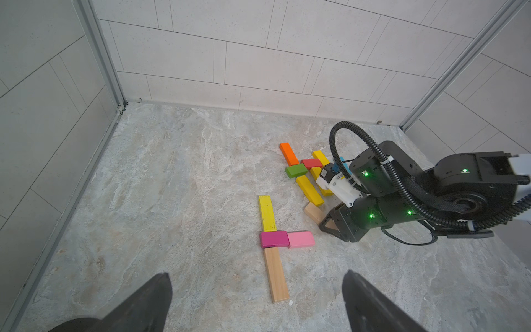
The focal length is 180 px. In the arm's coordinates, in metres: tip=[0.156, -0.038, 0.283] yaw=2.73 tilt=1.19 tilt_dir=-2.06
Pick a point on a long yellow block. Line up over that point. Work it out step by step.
Long yellow block: at (264, 199)
Where the gripper would land: (225, 323)
Error right in the picture: about 0.066 m
Error up in the picture: about 0.221 m
Picture right, in the arm's axes = (cos(yaw), sin(yaw)) = (cos(2.73), sin(2.73)) = (-0.916, 0.400)
Picture up, in the arm's axes = (-sin(yaw), cos(yaw)) = (-0.400, -0.916)
Move = error right * picture right + error up * picture up = 0.066 * (-0.916, 0.400) + 0.221 * (-0.400, -0.916) = (-0.149, -0.176) m
Target = tip + move = (0.156, -0.038) + (-0.149, -0.176) = (0.007, -0.214) m
Distance to move = sqrt((-0.149)^2 + (-0.176)^2) = 0.231 m
Lined up before moving (within 0.02 m)? 0.231 >= 0.02, so no
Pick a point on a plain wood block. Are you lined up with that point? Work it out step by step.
Plain wood block: at (271, 255)
Where the gripper would land: (225, 323)
Error right in the picture: about 0.080 m
Error up in the picture: about 0.102 m
Picture right, in the arm's axes = (cos(yaw), sin(yaw)) = (cos(2.73), sin(2.73)) = (-0.916, 0.400)
Picture up, in the arm's axes = (-sin(yaw), cos(yaw)) = (-0.400, -0.916)
Move = error right * picture right + error up * picture up = 0.080 * (-0.916, 0.400) + 0.102 * (-0.400, -0.916) = (-0.114, -0.061) m
Target = tip + move = (0.156, -0.038) + (-0.114, -0.061) = (0.042, -0.099) m
Distance to move = sqrt((-0.114)^2 + (-0.061)^2) = 0.129 m
Lined up (within 0.02 m)? 0.129 >= 0.02, so no
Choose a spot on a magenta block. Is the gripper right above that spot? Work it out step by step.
Magenta block: at (271, 239)
Where the gripper would land: (225, 323)
Error right in the picture: about 0.081 m
Error up in the picture: about 0.131 m
Picture right, in the arm's axes = (cos(yaw), sin(yaw)) = (cos(2.73), sin(2.73)) = (-0.916, 0.400)
Picture up, in the arm's axes = (-sin(yaw), cos(yaw)) = (-0.400, -0.916)
Move = error right * picture right + error up * picture up = 0.081 * (-0.916, 0.400) + 0.131 * (-0.400, -0.916) = (-0.127, -0.088) m
Target = tip + move = (0.156, -0.038) + (-0.127, -0.088) = (0.029, -0.126) m
Distance to move = sqrt((-0.127)^2 + (-0.088)^2) = 0.155 m
Lined up (within 0.02 m)? 0.155 >= 0.02, so no
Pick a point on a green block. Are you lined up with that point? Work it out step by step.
Green block: at (297, 170)
Where the gripper would land: (225, 323)
Error right in the picture: about 0.162 m
Error up in the picture: about 0.319 m
Picture right, in the arm's axes = (cos(yaw), sin(yaw)) = (cos(2.73), sin(2.73)) = (-0.916, 0.400)
Picture up, in the arm's axes = (-sin(yaw), cos(yaw)) = (-0.400, -0.916)
Move = error right * picture right + error up * picture up = 0.162 * (-0.916, 0.400) + 0.319 * (-0.400, -0.916) = (-0.276, -0.227) m
Target = tip + move = (0.156, -0.038) + (-0.276, -0.227) = (-0.120, -0.265) m
Distance to move = sqrt((-0.276)^2 + (-0.227)^2) = 0.357 m
Lined up (within 0.02 m)? 0.357 >= 0.02, so no
